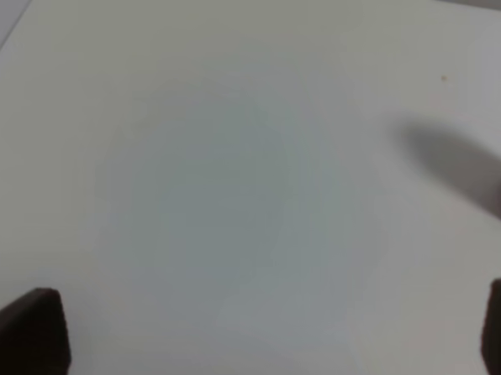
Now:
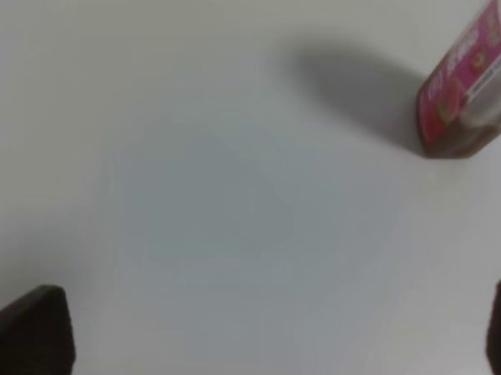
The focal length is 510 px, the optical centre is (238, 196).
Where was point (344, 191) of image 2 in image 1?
[433, 229]
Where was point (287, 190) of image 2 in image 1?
[385, 218]
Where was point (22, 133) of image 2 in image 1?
[187, 145]
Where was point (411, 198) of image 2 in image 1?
[491, 245]
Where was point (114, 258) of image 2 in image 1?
[242, 238]
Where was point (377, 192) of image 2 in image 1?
[462, 235]
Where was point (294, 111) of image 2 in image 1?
[395, 167]
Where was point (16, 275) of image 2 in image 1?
[169, 234]
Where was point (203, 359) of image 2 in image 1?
[304, 323]
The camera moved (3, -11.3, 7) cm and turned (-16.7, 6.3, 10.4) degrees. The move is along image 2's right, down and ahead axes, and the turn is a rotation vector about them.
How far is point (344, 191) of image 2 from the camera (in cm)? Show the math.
Match in image 1: (433, 229)
Lens distortion: small
Without the rotation = (433, 229) rotated by (16.7, -6.3, -10.4) degrees = (365, 49)
Disparity in y = 49 - 191 = -142 px
Pixels from centre = 49 - 196 = -147 px
Depth = (focal length · move down - pixels from centre · move ahead) / disparity = (510 · (-11.3) - (-147) · 7) / (-142) = (-5763 - (-1029)) / (-142) = -4734 / (-142) = 33.3 cm
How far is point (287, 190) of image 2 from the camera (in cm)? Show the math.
Match in image 1: (385, 218)
Lens distortion: small
Without the rotation = (385, 218) rotated by (16.7, -6.3, -10.4) degrees = (318, 46)
Disparity in y = 46 - 190 = -144 px
Pixels from centre = 46 - 196 = -150 px
Depth = (focal length · move down - pixels from centre · move ahead) / disparity = (510 · (-11.3) - (-150) · 7) / (-144) = (-5763 - (-1050)) / (-144) = -4713 / (-144) = 32.7 cm
